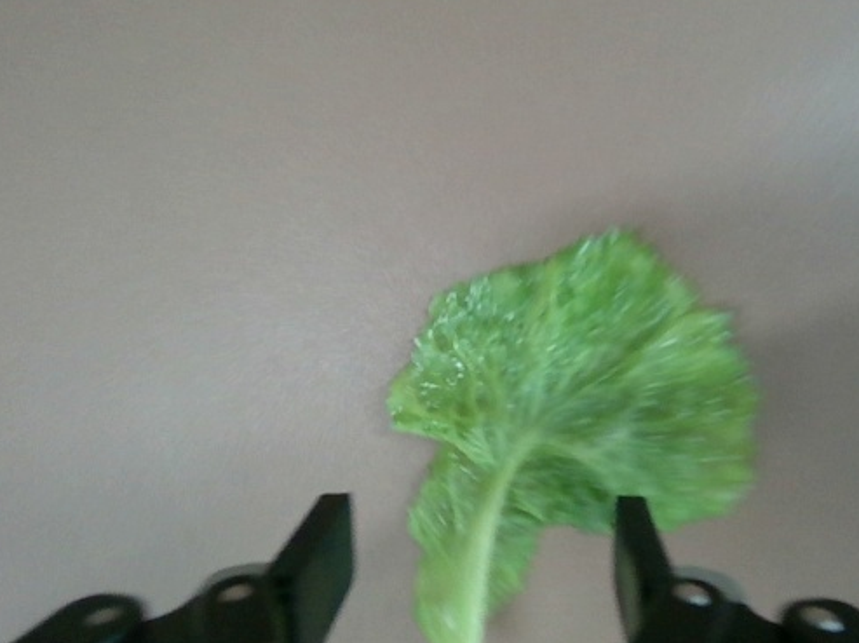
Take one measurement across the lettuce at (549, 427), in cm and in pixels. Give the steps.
True size ≈ 14.1 cm
Edges: (412, 532), (706, 309)
Size in pixels = sqrt((706 - 412)^2 + (532 - 309)^2) = 369 px
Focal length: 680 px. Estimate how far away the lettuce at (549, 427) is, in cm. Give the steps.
Distance = focal length * true size / size in pixels = 680 * 14.1 / 369 = 26.0 cm
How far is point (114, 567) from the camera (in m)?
0.271
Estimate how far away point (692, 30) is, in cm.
25.9
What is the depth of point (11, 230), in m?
0.272
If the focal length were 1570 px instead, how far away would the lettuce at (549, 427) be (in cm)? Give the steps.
Distance = focal length * true size / size in pixels = 1570 * 14.1 / 369 = 60.0 cm
